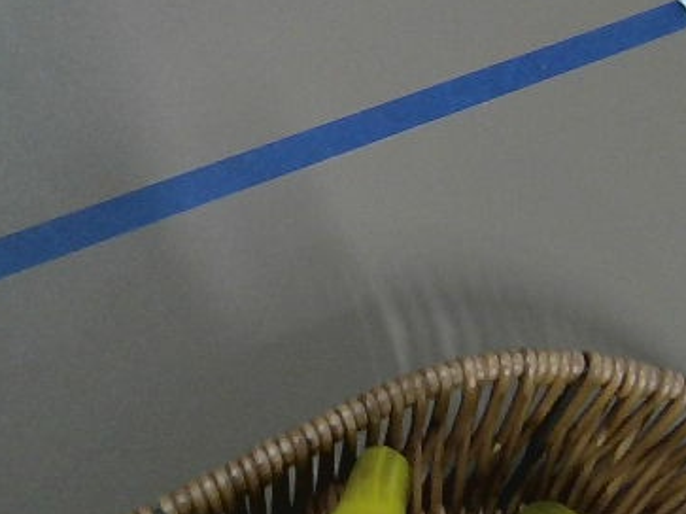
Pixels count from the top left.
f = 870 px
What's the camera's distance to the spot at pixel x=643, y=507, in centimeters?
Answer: 24cm.
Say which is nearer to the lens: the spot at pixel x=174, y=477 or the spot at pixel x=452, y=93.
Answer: The spot at pixel x=174, y=477.
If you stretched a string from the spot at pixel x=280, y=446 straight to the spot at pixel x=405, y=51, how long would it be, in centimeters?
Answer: 13cm.
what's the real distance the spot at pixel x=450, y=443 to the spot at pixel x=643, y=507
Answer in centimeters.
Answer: 6cm.
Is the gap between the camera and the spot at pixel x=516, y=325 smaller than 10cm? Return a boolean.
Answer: False
